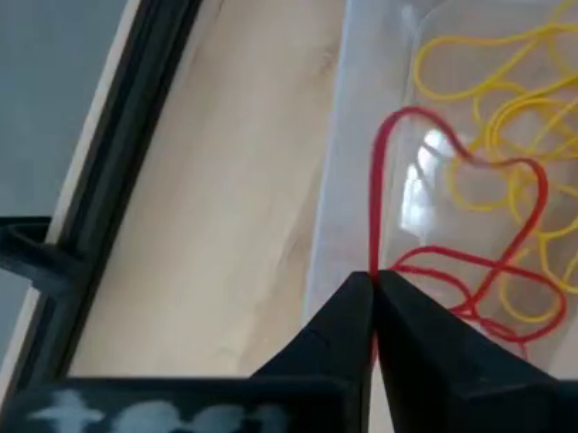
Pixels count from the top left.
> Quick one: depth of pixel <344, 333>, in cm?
The depth is 7.3 cm.
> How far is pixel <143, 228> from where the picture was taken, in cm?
Roughly 26.0 cm.
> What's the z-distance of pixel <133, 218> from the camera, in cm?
26.3 cm.
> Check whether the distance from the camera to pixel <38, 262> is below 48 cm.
yes
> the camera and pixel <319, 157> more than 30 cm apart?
no
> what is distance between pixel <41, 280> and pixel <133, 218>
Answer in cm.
Estimated: 5.4 cm.
